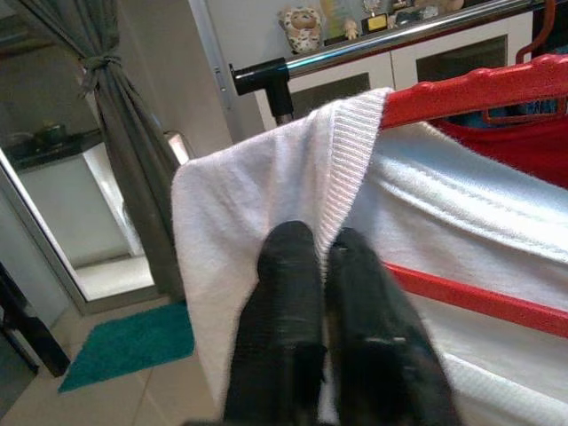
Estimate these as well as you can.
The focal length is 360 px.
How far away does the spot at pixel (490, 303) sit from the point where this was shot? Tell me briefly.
Measured from the camera, the spot at pixel (490, 303) is 9.2 cm away.
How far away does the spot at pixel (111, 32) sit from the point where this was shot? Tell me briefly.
Measured from the camera, the spot at pixel (111, 32) is 112.1 cm away.
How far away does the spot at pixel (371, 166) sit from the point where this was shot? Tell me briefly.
Measured from the camera, the spot at pixel (371, 166) is 9.8 cm away.
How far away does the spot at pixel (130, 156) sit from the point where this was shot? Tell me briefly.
Measured from the camera, the spot at pixel (130, 156) is 117.5 cm away.
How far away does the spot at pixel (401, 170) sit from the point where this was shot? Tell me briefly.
Measured from the camera, the spot at pixel (401, 170) is 9.5 cm away.
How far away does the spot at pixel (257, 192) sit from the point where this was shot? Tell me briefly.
Measured from the camera, the spot at pixel (257, 192) is 10.6 cm away.
